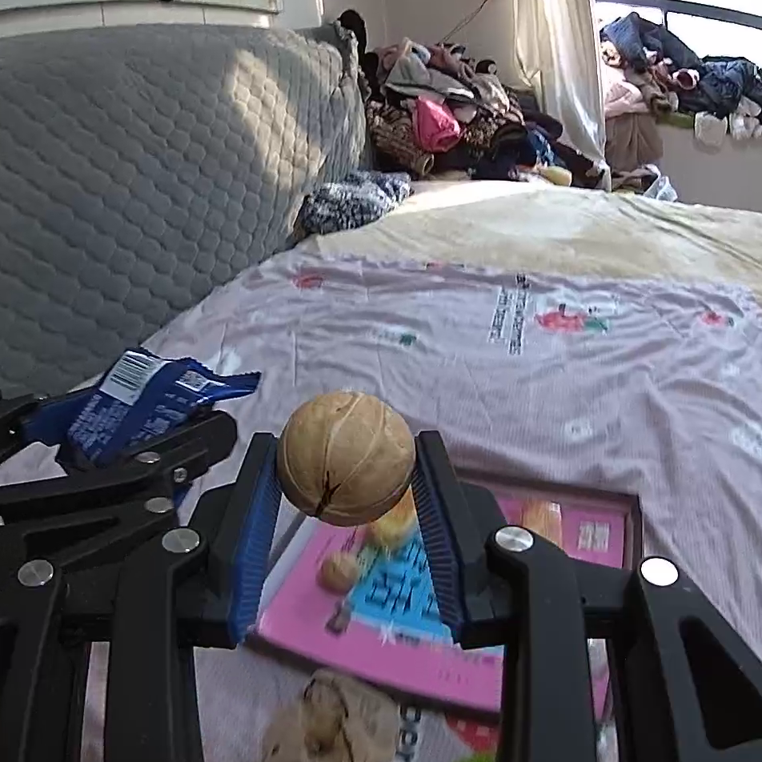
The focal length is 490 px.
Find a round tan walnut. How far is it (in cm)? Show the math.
Location: (345, 457)
Endpoints: (282, 430), (409, 485)
Span in pixels = √((409 - 282)² + (485 - 430)²) = 138 px
True span ≈ 3.2 cm
Distance = focal length × true span / span in pixels = 490 × 3.2 / 138 = 11.4 cm
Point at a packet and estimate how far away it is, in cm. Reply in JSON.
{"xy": [145, 409], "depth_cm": 16.9}
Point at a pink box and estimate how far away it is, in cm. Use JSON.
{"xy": [421, 663], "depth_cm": 30.7}
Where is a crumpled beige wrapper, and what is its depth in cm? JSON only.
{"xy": [329, 737], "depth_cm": 23.5}
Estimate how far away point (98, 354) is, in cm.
76.4
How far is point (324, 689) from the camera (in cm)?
26.6
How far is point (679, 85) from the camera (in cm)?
200.2
